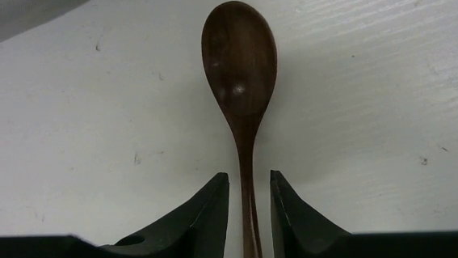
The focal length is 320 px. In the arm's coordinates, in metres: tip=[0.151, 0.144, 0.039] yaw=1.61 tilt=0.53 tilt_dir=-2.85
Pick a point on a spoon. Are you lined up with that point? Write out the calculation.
Spoon: at (239, 61)
Spot straight below the gripper: (252, 169)
Gap right in the picture: about -0.003 m
Gap up in the picture: about 0.053 m
Picture right, in the arm's axes = (cos(yaw), sin(yaw)) = (cos(1.61), sin(1.61)) = (-0.039, 0.999)
Picture up, in the arm's axes = (-sin(yaw), cos(yaw)) = (-0.999, -0.039)
Move = gap right * picture right + gap up * picture up = -0.003 * (-0.039, 0.999) + 0.053 * (-0.999, -0.039) = (-0.053, -0.005) m
Target = tip + move = (0.151, 0.144) + (-0.053, -0.005) = (0.098, 0.139) m
Length of the move = sqrt((-0.053)^2 + (-0.005)^2) = 0.053 m
Lined up (within 0.02 m)? 0.053 >= 0.02, so no
